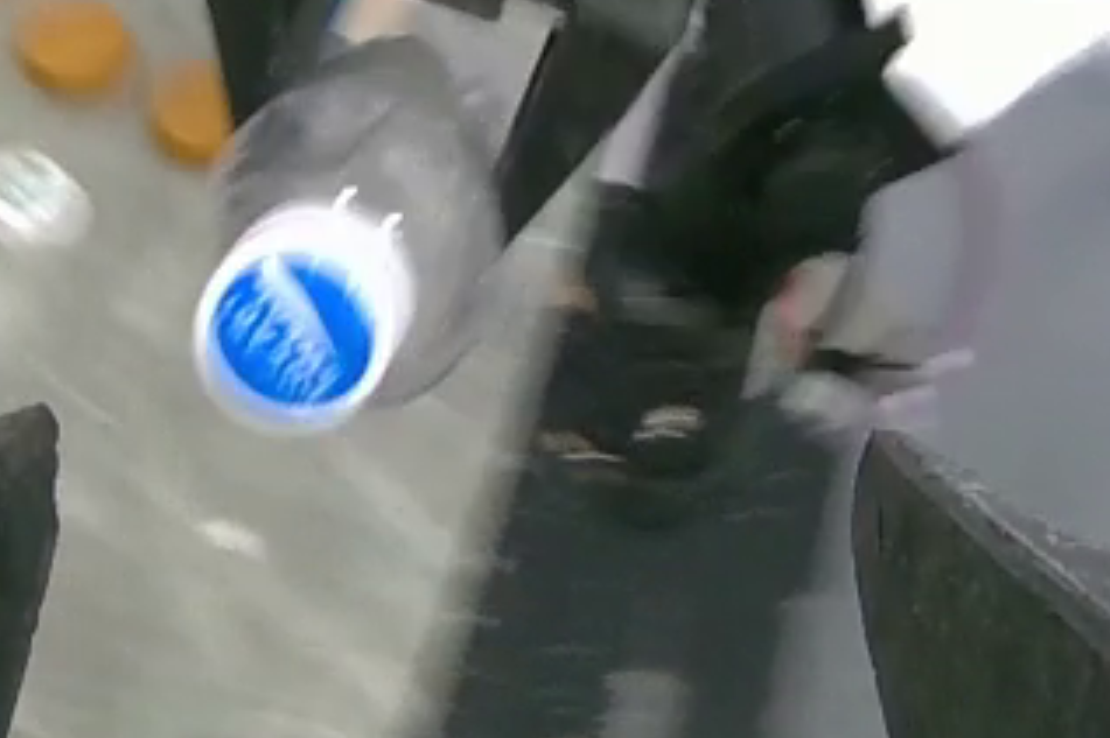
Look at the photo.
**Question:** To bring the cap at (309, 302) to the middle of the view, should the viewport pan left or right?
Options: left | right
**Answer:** left

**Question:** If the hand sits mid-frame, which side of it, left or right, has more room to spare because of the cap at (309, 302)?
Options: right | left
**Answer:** right

